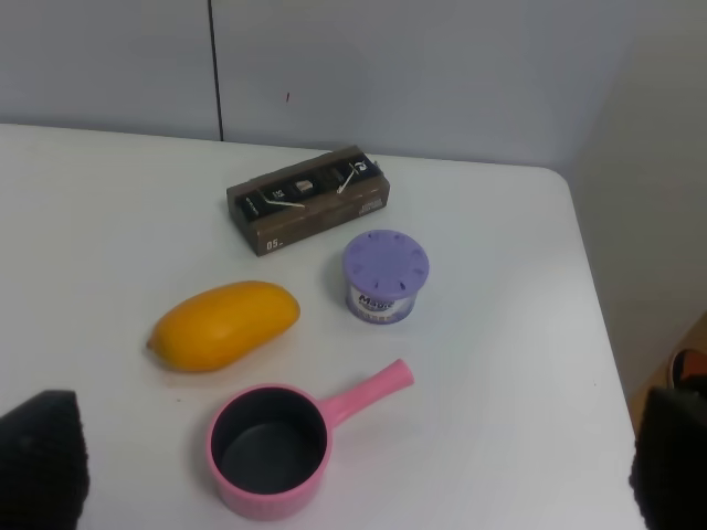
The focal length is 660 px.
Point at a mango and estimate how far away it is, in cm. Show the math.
Position in the image: (227, 320)
Opposite edges: (161, 359), (282, 288)
Apparent span = √((282 - 161)² + (359 - 288)²) = 140 px
Real span ≈ 11.2 cm
Distance from the camera = focal length × real span / apparent span = 660 × 11.2 / 140 = 52.8 cm
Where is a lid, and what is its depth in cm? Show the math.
Position in the image: (387, 265)
Opposite edges: (344, 265), (428, 265)
Apparent span = 428 - 344 = 84 px
Real span ≈ 7.3 cm
Distance from the camera = focal length × real span / apparent span = 660 × 7.3 / 84 = 57.4 cm
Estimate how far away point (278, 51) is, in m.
0.650
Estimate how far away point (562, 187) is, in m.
0.742
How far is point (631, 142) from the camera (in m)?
0.769
